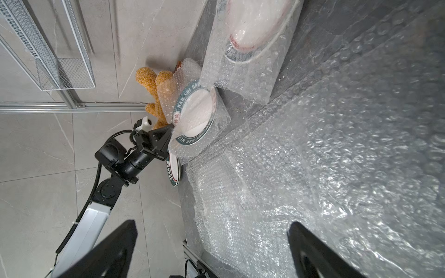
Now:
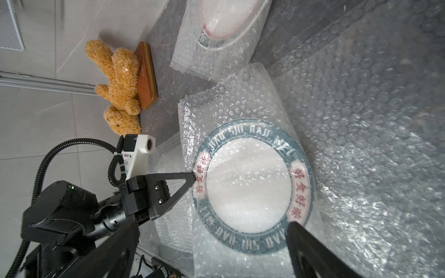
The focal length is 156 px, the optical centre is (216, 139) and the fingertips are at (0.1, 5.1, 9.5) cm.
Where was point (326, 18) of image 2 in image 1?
[383, 5]
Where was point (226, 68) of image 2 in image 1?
[254, 83]
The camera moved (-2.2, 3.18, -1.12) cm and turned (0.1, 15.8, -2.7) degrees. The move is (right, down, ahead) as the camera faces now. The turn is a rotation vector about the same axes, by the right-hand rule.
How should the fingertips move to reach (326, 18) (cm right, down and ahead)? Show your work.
In image 1: (383, 5)
Lens distortion: small
Corrected for the turn = (383, 5) rotated by (-0.1, -15.8, 2.7) degrees = (315, 38)
Parallax in y = 38 − 18 = 20 px
Pixels from centre = 38 − 139 = -101 px
Depth = (focal length × move down − pixels from centre × move ahead) ÷ parallax = (156 × 3.18 − (-101) × (-1.12)) ÷ 20 = (496.08 − 113.12) ÷ 20 = 382.96 ÷ 20 = 19.1 cm
Right of the camera ≈ 13.5 cm
Down from the camera ≈ -13.8 cm
From the fingertips = (right, down, depth) − fingertips = (13.5, -13.8, 19.1) − (0.1, 5.1, 9.5) = (13.4, -18.9, 9.6) cm
Between the fingers? no
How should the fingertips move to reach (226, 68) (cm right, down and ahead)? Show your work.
In image 1: (254, 83)
Lens distortion: small, but non-square pixels can throw off triangulation
Depth ≈ 26.9 cm
Right of the camera ≈ 1.8 cm
Down from the camera ≈ -11.4 cm
From the fingertips = (right, down, depth) − fingertips = (1.8, -11.4, 26.9) − (0.1, 5.1, 9.5) = (1.7, -16.5, 17.4) cm
Between the fingers? no
